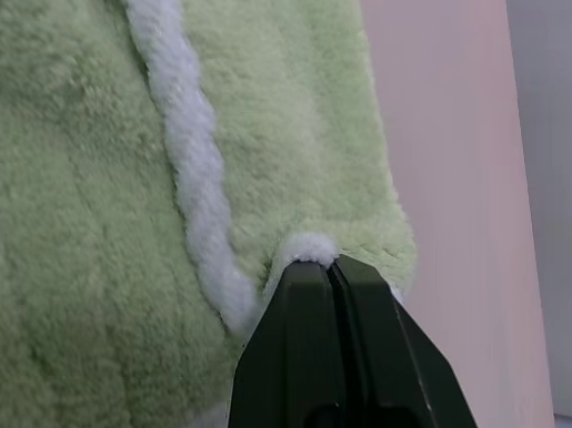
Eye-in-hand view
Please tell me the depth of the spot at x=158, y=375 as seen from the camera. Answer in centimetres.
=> 6.8 centimetres
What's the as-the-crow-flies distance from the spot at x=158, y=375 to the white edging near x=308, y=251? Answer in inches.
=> 1.4 inches
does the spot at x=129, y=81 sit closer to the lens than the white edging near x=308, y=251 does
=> yes
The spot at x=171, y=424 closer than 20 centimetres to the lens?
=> yes
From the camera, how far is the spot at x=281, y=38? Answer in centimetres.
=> 10.1 centimetres
